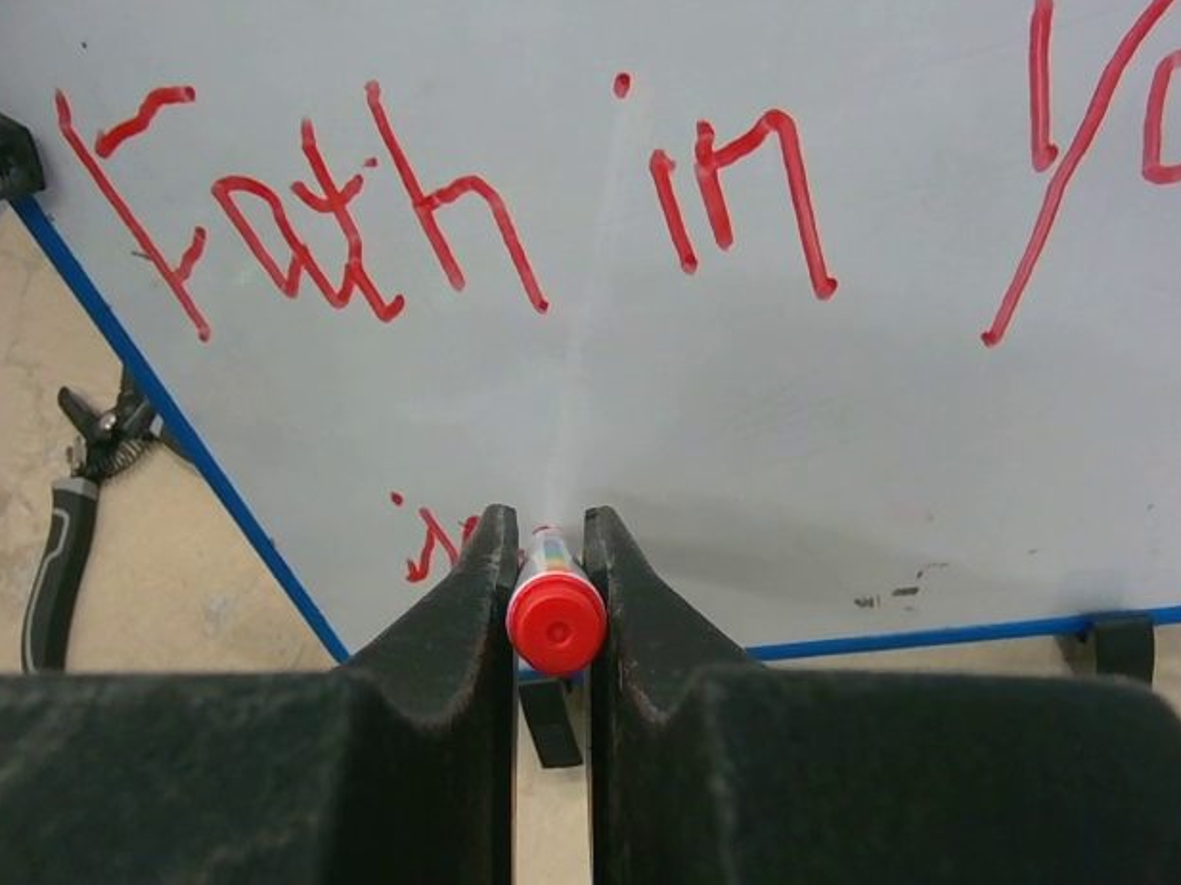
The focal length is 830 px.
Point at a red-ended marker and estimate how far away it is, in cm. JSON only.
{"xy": [556, 606], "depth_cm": 9.2}
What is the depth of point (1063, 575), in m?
0.201
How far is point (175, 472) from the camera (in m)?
0.365
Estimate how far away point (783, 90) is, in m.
0.142
